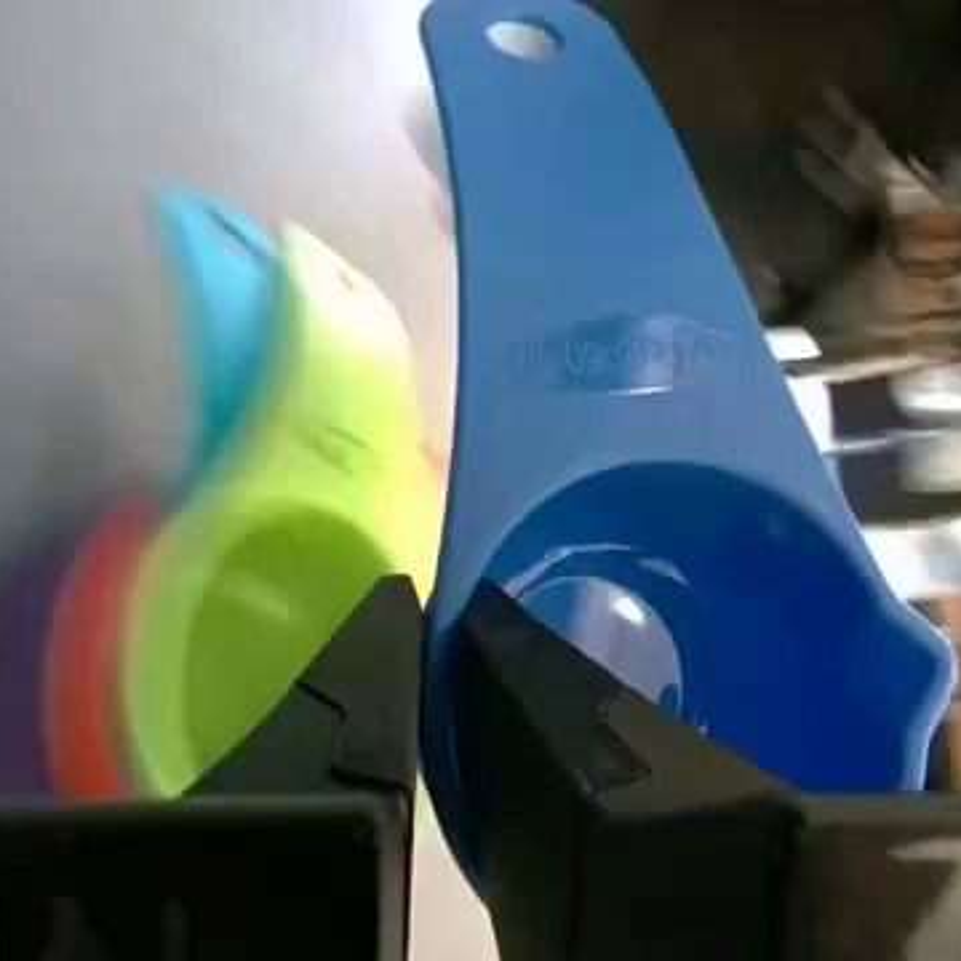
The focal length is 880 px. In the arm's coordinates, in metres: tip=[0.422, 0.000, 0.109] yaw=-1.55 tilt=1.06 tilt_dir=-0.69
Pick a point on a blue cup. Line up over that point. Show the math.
Blue cup: pixel (668, 588)
Going straight down, the gripper lands at: (171, 675)
Offset right in the image ≈ 0.026 m
Offset up in the image ≈ 0.007 m
Image right, in the arm's axes = (cos(yaw), sin(yaw)) = (cos(-1.55), sin(-1.55)) = (0.021, -1.000)
Image up, in the arm's axes = (-sin(yaw), cos(yaw)) = (1.000, 0.021)
Move = offset right * image right + offset up * image up = 0.026 * (0.021, -1.000) + 0.007 * (1.000, 0.021) = (0.008, -0.026) m
New position = tip + move = (0.422, 0.000) + (0.008, -0.026) = (0.430, -0.026) m
Distance to move = sqrt(0.008^2 + (-0.026)^2) = 0.027 m
Lined up to begin with (within 0.02 m)? 0.027 >= 0.02, so no
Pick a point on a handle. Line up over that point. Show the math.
Handle: pixel (521, 108)
Going straight down, the gripper lands at: (171, 675)
Offset right in the image ≈ 0.007 m
Offset up in the image ≈ 0.080 m
Image right, in the arm's axes = (cos(yaw), sin(yaw)) = (cos(-1.55), sin(-1.55)) = (0.021, -1.000)
Image up, in the arm's axes = (-sin(yaw), cos(yaw)) = (1.000, 0.021)
Move = offset right * image right + offset up * image up = 0.007 * (0.021, -1.000) + 0.080 * (1.000, 0.021) = (0.080, -0.005) m
New position = tip + move = (0.422, 0.000) + (0.080, -0.005) = (0.502, -0.005) m
Distance to move = sqrt(0.080^2 + (-0.005)^2) = 0.080 m
Lined up to begin with (within 0.02 m)? 0.080 >= 0.02, so no
